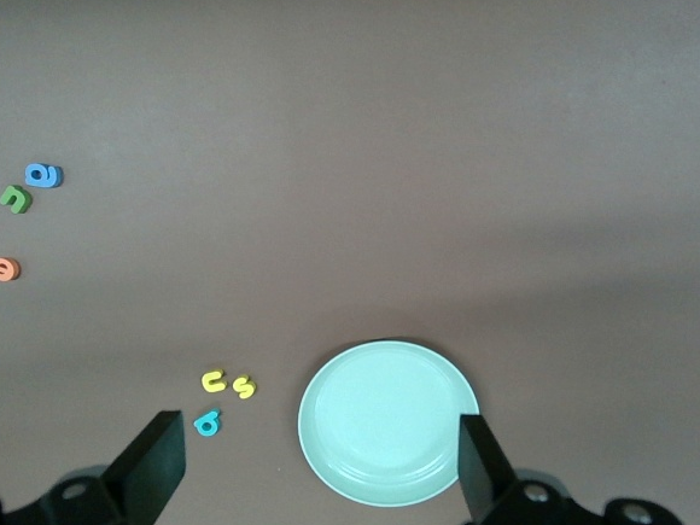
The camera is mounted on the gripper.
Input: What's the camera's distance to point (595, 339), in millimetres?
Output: 505 mm
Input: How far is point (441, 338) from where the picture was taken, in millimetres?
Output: 513 mm
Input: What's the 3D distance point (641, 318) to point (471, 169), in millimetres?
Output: 247 mm
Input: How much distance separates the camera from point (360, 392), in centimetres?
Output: 52.5 cm
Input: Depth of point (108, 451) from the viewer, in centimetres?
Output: 56.0 cm
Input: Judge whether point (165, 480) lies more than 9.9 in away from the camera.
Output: No
